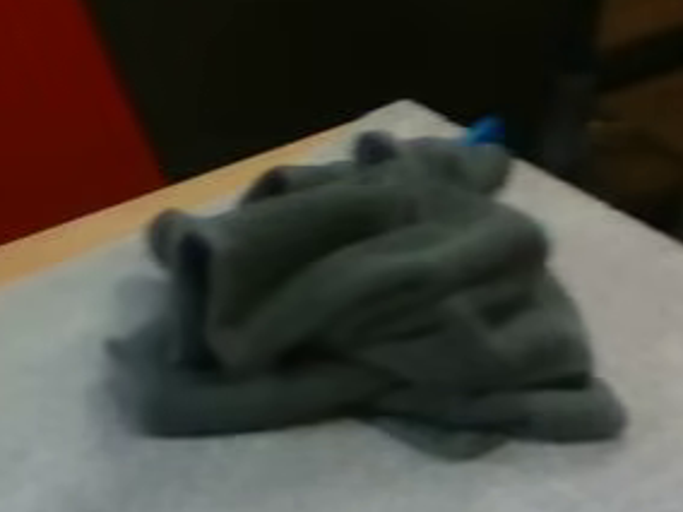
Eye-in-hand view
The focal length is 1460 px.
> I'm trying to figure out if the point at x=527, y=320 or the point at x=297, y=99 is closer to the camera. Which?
point at x=527, y=320
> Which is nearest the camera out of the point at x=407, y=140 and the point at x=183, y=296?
point at x=183, y=296
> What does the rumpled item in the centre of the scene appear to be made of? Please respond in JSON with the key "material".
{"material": "fabric"}
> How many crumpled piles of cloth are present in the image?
One pile.
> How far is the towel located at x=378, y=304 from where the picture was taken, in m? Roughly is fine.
0.68
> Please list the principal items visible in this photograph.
A crumpled grey cloth, a pale tabletop with a wood-coloured edge, a small bright blue object, and a red surface.
